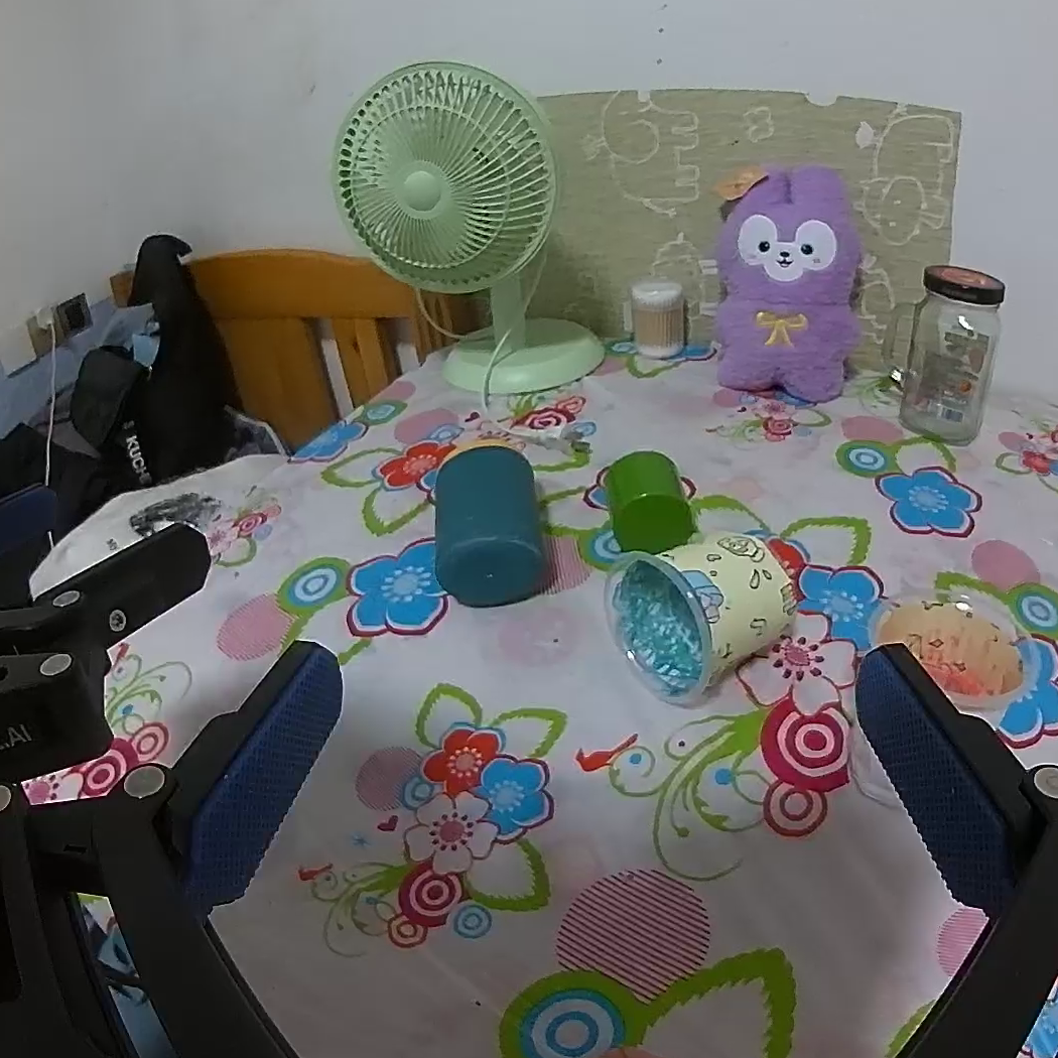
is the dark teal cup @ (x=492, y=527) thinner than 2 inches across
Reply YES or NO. NO
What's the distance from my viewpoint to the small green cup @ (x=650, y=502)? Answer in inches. 14.5 inches
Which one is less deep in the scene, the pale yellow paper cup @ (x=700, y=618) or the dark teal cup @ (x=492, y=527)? the pale yellow paper cup
